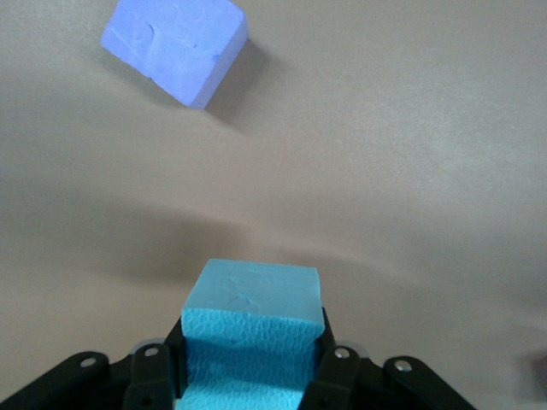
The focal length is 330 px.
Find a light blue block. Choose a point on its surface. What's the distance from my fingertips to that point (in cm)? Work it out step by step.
Where the fingertips would meet: at (255, 333), depth: about 16.4 cm
Light blue block: at (253, 324), depth: about 12.5 cm
Forward = object depth - fingertip depth = 12.5 - 16.4 = -3.9 cm
Right of the fingertips: about 0.2 cm
Down from the fingertips: about -1.8 cm
Distance = sqrt(forward^2 + right^2 + down^2) = sqrt((-3.9)^2 + 0.2^2 + (-1.8)^2) = 4.3 cm
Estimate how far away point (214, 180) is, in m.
0.258
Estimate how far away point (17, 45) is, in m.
0.224
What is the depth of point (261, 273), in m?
0.161
